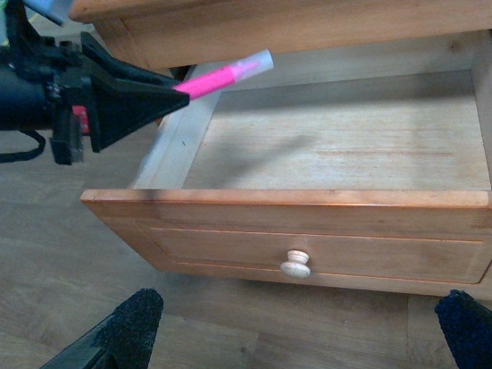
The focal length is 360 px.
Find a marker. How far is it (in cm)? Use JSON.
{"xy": [222, 75], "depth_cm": 28.9}
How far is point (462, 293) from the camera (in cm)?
9.6
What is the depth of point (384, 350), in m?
0.552
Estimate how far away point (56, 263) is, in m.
0.857
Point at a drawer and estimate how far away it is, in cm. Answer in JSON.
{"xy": [370, 258], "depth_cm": 29.4}
